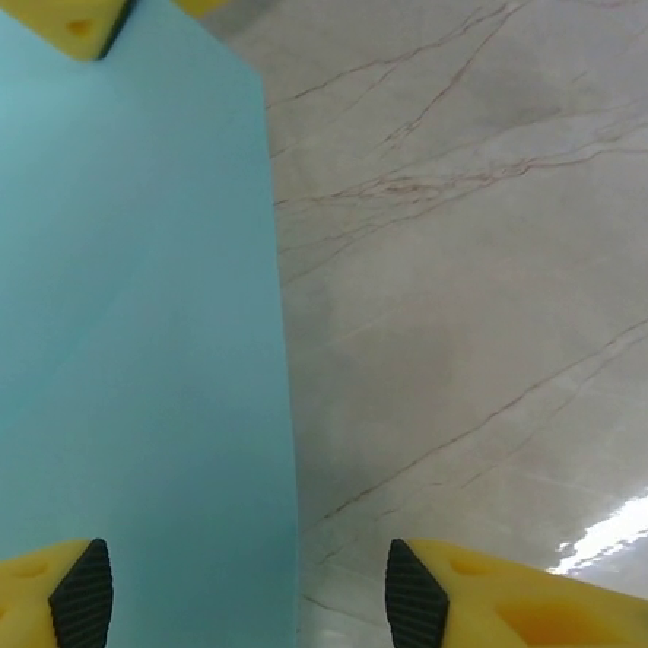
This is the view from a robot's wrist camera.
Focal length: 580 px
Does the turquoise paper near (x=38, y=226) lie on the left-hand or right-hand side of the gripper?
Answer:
left
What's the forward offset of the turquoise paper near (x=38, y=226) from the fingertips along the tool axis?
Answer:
3.0 inches
